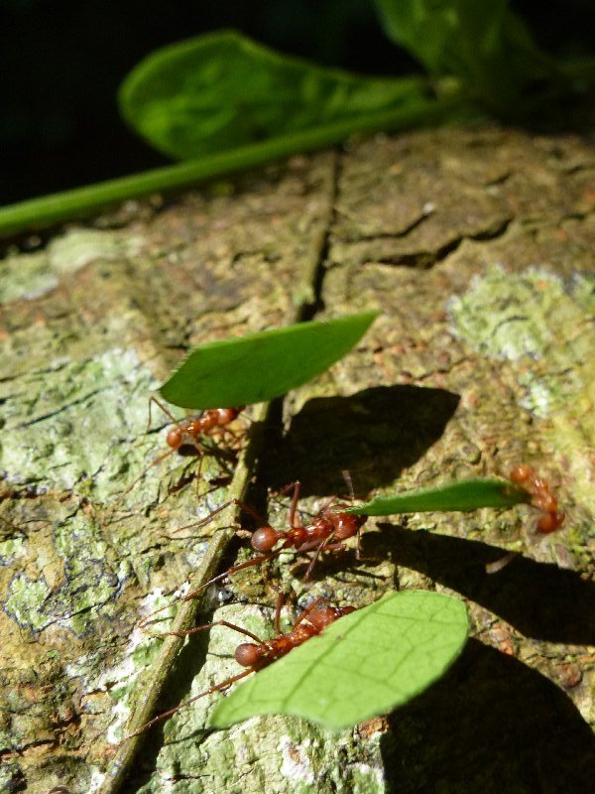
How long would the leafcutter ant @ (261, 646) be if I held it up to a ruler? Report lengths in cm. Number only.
1.5
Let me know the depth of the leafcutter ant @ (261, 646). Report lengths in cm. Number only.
6.2
